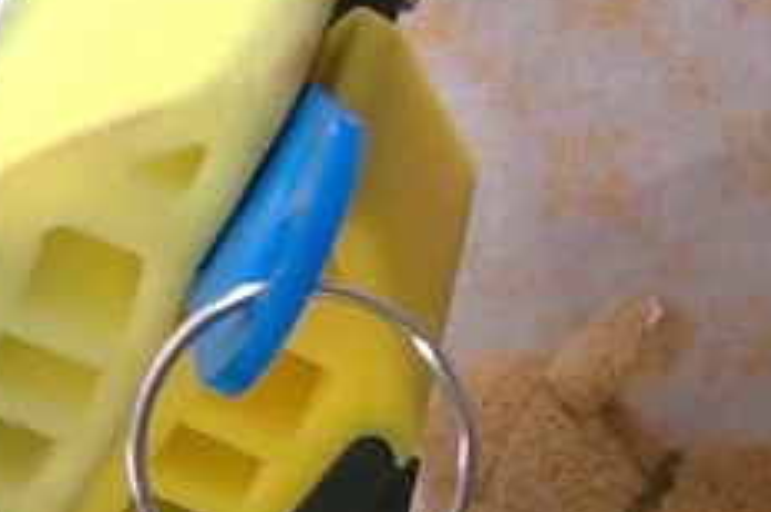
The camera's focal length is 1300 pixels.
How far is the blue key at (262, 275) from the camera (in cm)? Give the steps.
Physical size ≈ 2.2 cm
Endpoints: (202, 380), (355, 115)
Size in the image = √((355 - 202)² + (380 - 115)²) = 306 px
Distance from the camera = focal length · physical size / size in the image = 1300 · 2.2 / 306 = 9.3 cm
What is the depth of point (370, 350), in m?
0.118
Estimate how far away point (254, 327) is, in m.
0.089
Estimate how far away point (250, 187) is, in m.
0.105
